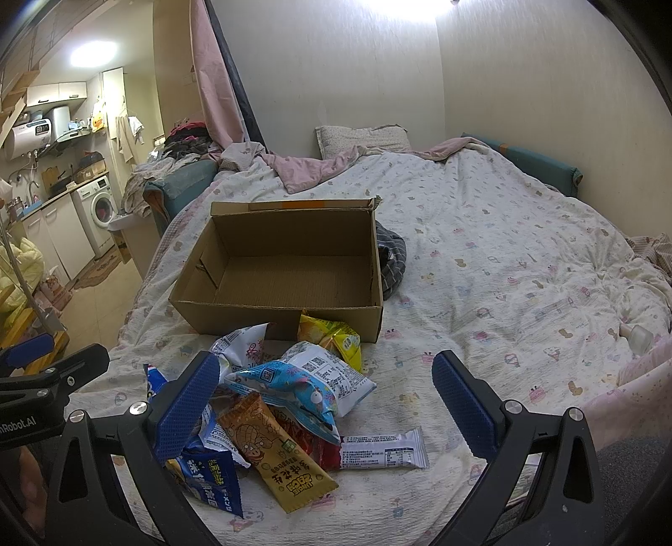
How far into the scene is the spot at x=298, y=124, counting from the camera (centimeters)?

about 153.7 cm

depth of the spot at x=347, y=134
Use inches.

about 59.3 in

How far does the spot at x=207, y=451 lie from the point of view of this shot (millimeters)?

about 155 mm

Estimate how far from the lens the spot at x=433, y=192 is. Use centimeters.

about 76.8 cm

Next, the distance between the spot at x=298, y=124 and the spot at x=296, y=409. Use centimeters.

about 178.6 cm

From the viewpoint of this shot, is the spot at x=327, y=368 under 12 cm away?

no

